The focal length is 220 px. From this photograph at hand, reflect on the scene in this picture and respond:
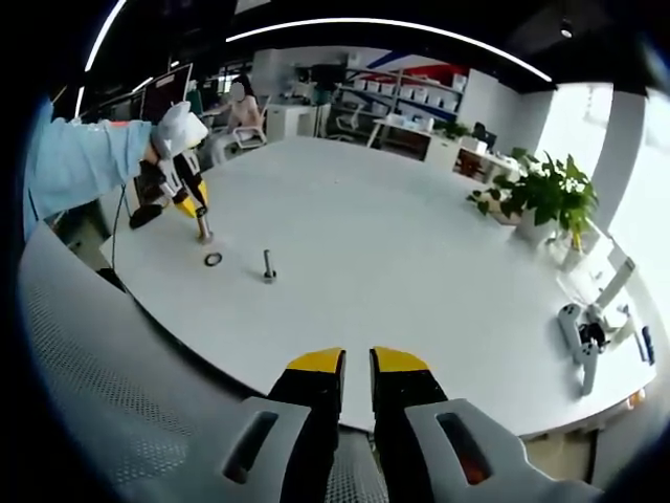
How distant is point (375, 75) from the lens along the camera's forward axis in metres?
4.380

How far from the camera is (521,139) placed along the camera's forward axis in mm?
3340

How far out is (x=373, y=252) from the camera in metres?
0.428

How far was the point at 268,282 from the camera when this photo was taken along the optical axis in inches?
13.05

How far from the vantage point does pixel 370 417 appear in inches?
7.68

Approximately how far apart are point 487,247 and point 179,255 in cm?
72.8

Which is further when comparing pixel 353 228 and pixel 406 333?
pixel 353 228

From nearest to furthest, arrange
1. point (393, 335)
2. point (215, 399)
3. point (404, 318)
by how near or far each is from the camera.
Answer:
1. point (215, 399)
2. point (393, 335)
3. point (404, 318)

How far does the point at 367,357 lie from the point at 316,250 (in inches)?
8.58

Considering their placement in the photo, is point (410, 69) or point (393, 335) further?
point (410, 69)

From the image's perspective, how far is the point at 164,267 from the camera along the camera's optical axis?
0.304 m

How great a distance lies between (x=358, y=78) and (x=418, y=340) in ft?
20.577

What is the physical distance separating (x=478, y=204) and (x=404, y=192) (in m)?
0.263

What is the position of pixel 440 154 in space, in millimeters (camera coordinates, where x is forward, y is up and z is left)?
(2634, 1274, -1221)

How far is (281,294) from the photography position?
317mm

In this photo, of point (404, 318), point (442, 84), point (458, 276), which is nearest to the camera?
point (404, 318)

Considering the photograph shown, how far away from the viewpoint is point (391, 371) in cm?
8.3

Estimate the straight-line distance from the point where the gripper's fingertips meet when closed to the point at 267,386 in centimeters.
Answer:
17.2

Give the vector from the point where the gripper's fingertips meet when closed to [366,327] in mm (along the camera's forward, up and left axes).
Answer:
(168, -57, -12)

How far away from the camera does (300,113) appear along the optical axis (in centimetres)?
334.3

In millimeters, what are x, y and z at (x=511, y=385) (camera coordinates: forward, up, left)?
(223, -214, -251)

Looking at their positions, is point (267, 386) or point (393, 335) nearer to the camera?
point (267, 386)

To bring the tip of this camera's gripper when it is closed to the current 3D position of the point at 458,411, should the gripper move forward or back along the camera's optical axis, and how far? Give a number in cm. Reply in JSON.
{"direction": "back", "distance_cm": 7.7}

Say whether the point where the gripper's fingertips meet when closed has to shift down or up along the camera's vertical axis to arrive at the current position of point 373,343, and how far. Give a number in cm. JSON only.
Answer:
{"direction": "down", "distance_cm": 7.3}

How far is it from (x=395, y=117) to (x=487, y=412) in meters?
3.473

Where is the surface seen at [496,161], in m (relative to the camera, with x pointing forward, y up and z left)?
(2.555, 1.277, -2.166)

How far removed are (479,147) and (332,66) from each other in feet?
10.147
